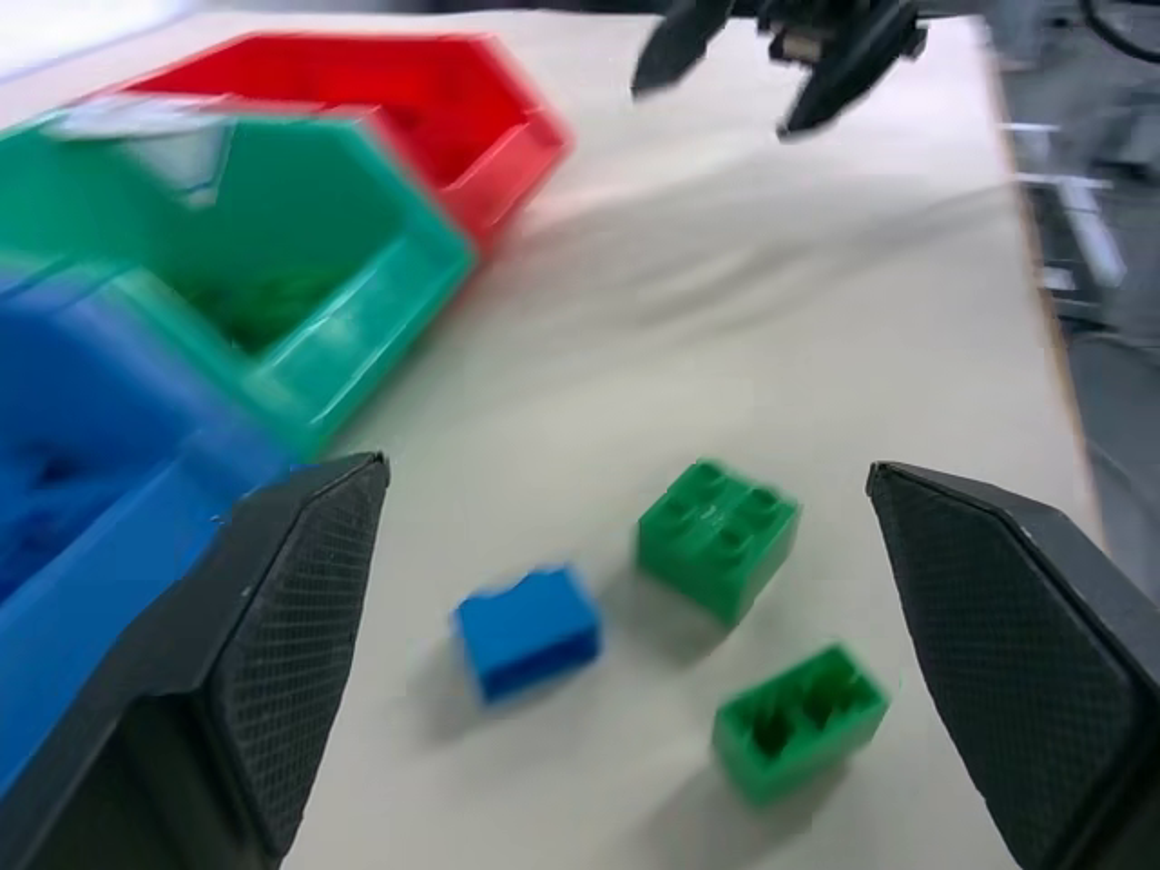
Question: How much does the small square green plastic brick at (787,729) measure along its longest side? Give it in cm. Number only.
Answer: 3.4

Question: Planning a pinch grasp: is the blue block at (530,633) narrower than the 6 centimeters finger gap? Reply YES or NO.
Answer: YES

